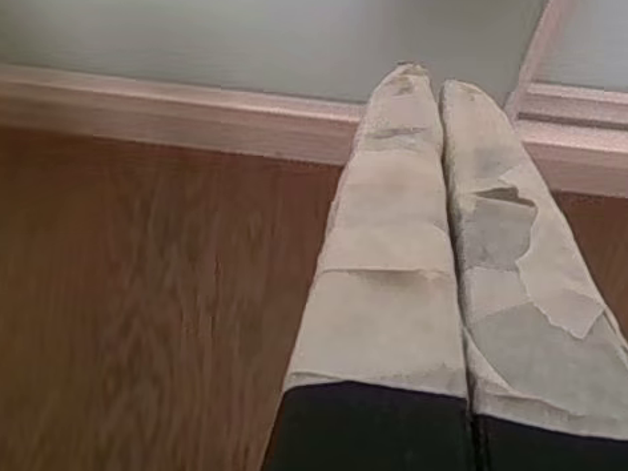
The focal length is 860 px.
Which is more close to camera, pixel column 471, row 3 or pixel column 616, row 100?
Pixel column 471, row 3.

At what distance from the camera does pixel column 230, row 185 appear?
76.3cm.

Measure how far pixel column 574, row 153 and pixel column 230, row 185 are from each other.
30.0cm.

